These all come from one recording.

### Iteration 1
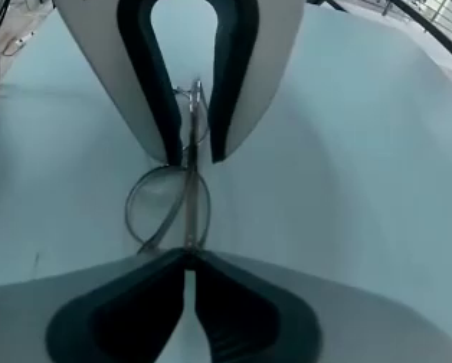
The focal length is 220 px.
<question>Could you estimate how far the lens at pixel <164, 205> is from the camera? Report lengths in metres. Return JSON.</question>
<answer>{"result_m": 0.147}</answer>
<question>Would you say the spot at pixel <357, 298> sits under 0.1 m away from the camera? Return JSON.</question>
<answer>{"result": false}</answer>

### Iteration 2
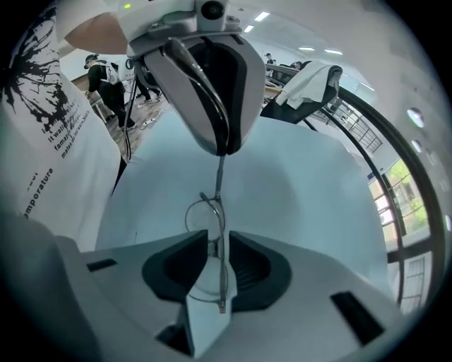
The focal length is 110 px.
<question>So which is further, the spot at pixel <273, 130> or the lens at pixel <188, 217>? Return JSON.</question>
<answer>{"result": "spot at pixel <273, 130>"}</answer>
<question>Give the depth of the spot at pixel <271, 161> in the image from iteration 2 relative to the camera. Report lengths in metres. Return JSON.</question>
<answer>{"result_m": 0.221}</answer>
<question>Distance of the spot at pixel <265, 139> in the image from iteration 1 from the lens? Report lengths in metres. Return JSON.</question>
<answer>{"result_m": 0.184}</answer>
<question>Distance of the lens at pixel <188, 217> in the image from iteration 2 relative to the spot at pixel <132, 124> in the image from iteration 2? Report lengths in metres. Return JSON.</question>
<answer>{"result_m": 2.236}</answer>
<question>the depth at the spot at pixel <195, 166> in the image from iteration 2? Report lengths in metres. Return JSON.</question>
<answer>{"result_m": 0.202}</answer>
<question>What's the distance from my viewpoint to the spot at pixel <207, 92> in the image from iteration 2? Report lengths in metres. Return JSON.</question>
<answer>{"result_m": 0.059}</answer>
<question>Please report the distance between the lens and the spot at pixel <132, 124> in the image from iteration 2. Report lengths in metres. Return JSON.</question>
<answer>{"result_m": 1.421}</answer>
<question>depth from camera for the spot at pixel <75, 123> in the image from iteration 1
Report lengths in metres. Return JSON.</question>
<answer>{"result_m": 0.159}</answer>
